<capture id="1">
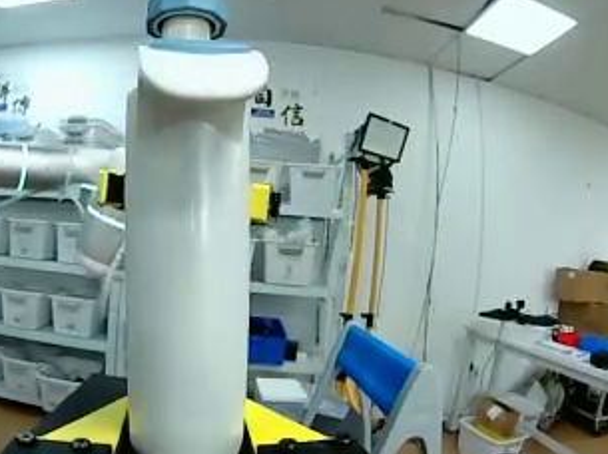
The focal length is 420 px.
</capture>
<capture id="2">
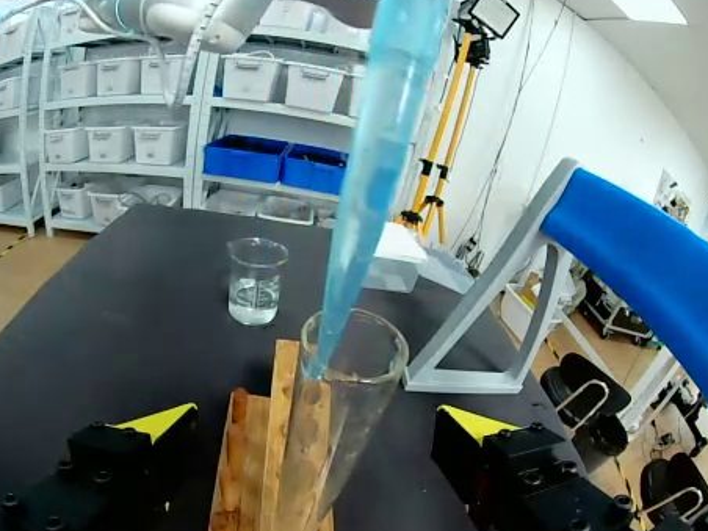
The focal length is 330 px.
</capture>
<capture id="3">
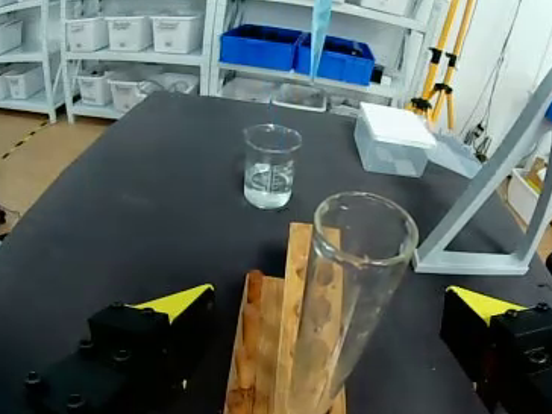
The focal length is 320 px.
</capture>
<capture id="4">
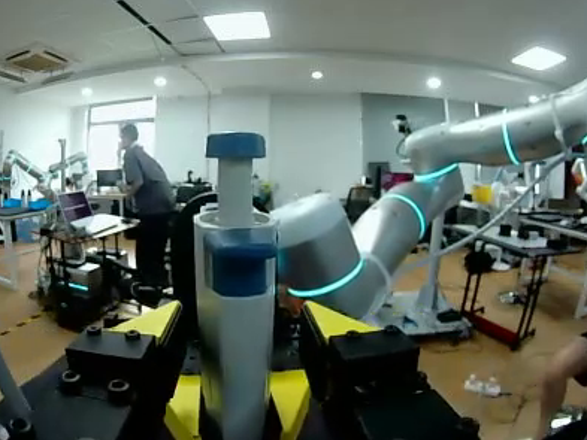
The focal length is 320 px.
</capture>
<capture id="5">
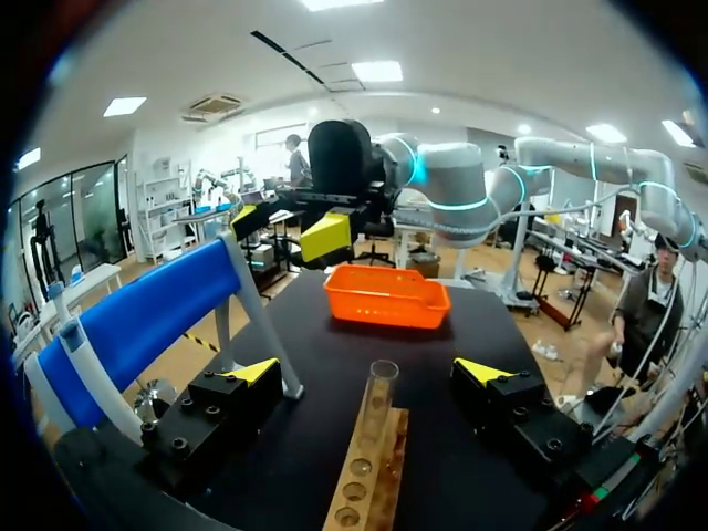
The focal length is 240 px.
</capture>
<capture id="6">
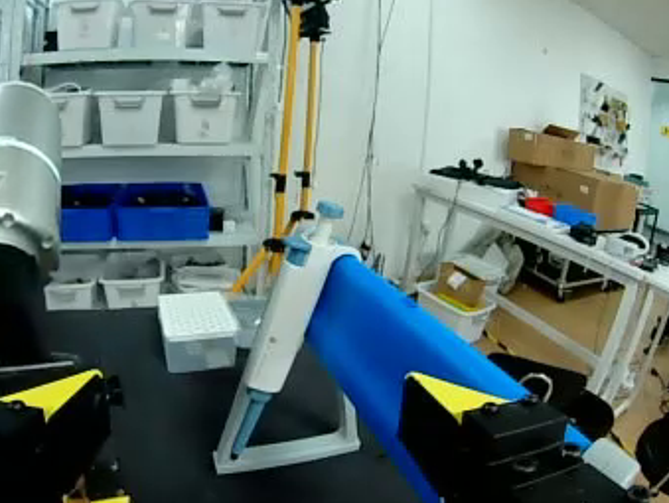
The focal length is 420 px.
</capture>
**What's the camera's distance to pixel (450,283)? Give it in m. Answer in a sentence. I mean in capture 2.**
In camera coordinates, pixel (450,283) has a depth of 0.53 m.

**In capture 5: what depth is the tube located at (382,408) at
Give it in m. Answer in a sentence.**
The estimated depth of the tube located at (382,408) from the camera is 0.17 m.

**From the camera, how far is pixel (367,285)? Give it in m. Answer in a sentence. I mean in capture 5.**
From the lens, pixel (367,285) is about 0.66 m away.

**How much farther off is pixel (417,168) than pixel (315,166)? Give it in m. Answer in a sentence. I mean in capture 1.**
The range offset of pixel (417,168) beyond pixel (315,166) is 0.70 m.

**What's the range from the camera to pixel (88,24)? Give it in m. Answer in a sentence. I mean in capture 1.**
The distance between the lens and pixel (88,24) is 2.43 m.

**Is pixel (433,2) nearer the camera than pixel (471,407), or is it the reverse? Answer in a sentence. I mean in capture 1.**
Of pixel (433,2) and pixel (471,407), nearest the camera position is pixel (433,2).

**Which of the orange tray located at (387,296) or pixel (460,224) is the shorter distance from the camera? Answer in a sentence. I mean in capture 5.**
Comparing how far the orange tray located at (387,296) and pixel (460,224) are from the camera, the nearer is pixel (460,224).

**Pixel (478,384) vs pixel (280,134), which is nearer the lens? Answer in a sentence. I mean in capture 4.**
Looking at pixel (478,384) and pixel (280,134), the camera sits closer to pixel (478,384).

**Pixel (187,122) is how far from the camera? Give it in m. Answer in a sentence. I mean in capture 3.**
By my estimate, pixel (187,122) is 0.54 m from the camera.

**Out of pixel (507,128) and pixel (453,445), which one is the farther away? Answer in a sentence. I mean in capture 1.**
When pixel (507,128) and pixel (453,445) are compared by camera distance, the farther is pixel (507,128).

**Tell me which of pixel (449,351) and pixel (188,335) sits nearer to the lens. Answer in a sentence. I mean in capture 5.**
Comparing pixel (449,351) and pixel (188,335), the smaller distance from the camera belongs to pixel (449,351).

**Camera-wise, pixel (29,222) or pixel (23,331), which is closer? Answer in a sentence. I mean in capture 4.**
Of pixel (29,222) and pixel (23,331), the shallower in depth is pixel (23,331).

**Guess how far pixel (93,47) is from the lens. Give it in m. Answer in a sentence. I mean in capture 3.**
The estimated depth of pixel (93,47) from the camera is 1.67 m.

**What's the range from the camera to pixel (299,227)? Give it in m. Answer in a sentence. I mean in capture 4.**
Along the camera's viewing axis, pixel (299,227) is 0.35 m out.

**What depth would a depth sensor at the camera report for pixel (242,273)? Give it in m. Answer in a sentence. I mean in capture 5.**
The depth of pixel (242,273) is 0.26 m.

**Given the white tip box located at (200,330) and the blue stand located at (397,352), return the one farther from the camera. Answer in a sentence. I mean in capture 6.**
In terms of distance to the camera, between the white tip box located at (200,330) and the blue stand located at (397,352) the larger belongs to the white tip box.

